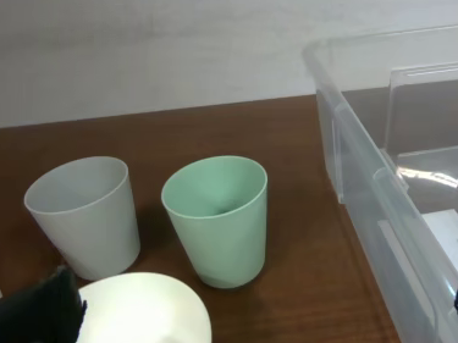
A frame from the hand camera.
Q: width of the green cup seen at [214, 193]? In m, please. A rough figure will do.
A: around 0.07 meters
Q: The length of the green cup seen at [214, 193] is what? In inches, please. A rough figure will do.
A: around 4 inches
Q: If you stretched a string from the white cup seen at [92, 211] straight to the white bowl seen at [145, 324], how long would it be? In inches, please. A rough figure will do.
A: around 3 inches
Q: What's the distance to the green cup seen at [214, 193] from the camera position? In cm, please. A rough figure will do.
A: around 34 centimeters
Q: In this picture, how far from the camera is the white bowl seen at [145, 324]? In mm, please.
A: around 270 millimeters
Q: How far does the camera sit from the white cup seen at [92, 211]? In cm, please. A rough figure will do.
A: around 29 centimeters
